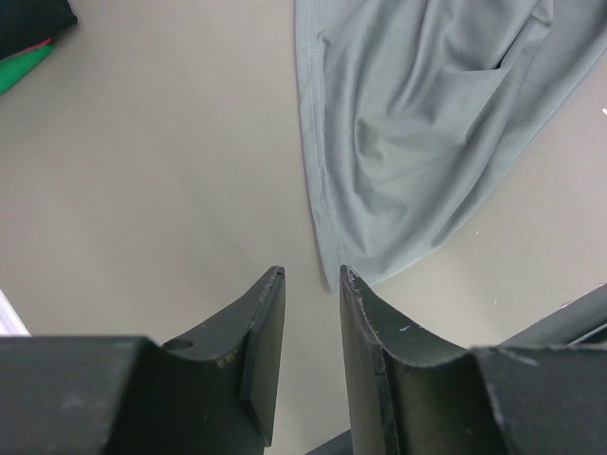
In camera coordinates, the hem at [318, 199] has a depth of 12.6 inches.
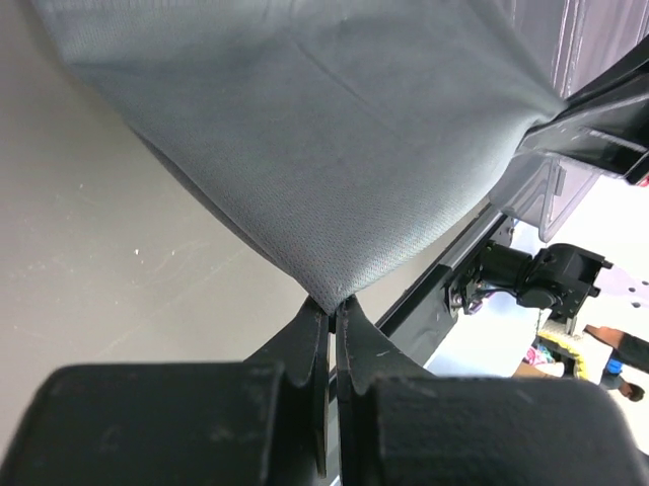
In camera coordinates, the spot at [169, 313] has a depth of 9.6 inches.
